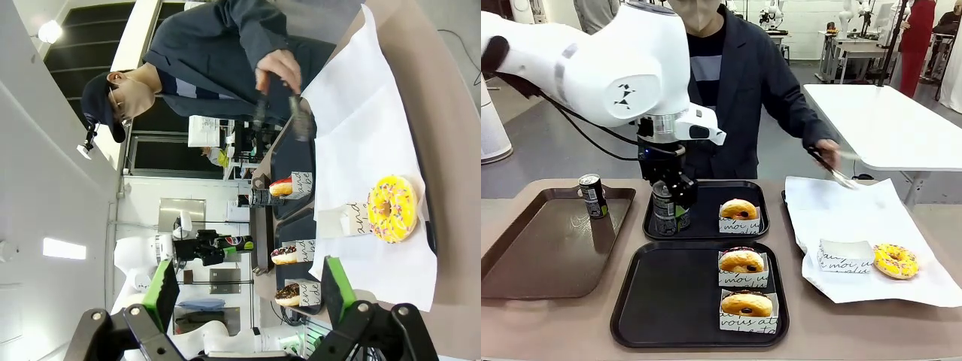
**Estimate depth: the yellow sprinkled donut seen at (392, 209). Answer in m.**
0.32

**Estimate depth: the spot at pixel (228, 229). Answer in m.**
3.89

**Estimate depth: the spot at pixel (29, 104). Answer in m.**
1.65

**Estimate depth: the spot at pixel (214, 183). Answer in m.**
4.03

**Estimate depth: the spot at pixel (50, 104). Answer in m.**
1.96

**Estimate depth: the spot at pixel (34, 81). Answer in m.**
1.67

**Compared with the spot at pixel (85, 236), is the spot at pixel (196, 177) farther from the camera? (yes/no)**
Yes

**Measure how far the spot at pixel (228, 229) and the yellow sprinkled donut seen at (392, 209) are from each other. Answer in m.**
3.64

